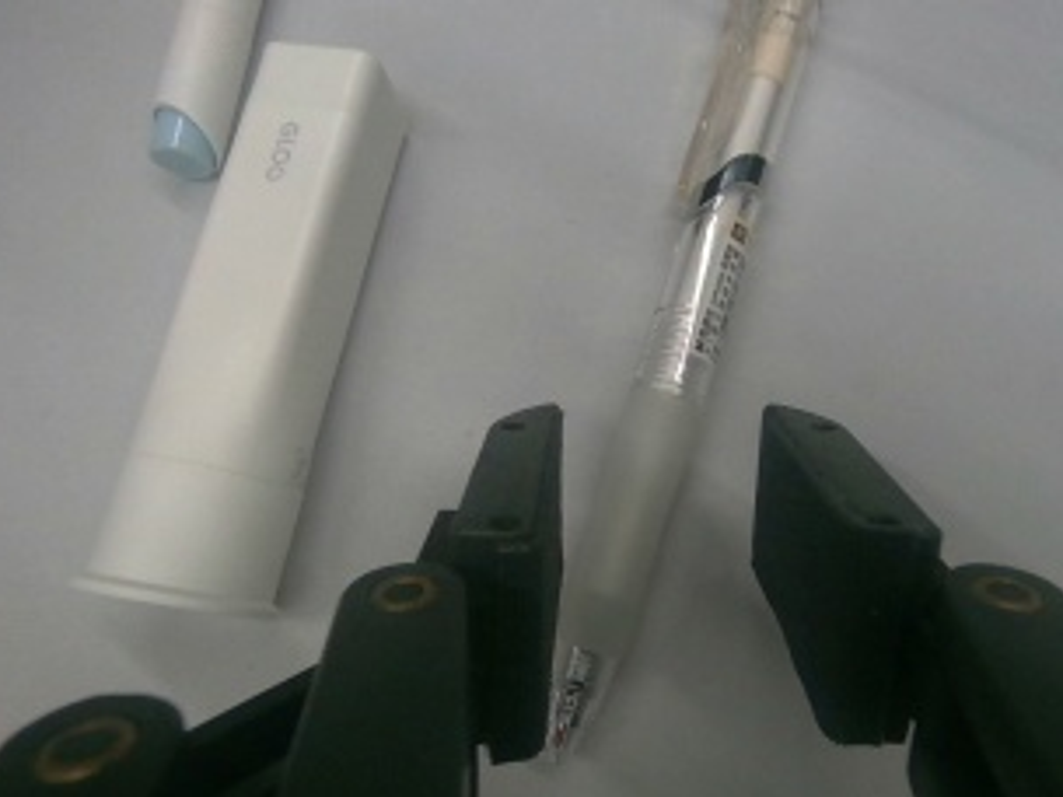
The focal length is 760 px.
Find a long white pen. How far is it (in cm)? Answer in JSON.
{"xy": [757, 36], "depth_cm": 13.5}
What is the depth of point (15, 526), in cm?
12.4
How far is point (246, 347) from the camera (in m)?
0.107
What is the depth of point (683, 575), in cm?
11.6
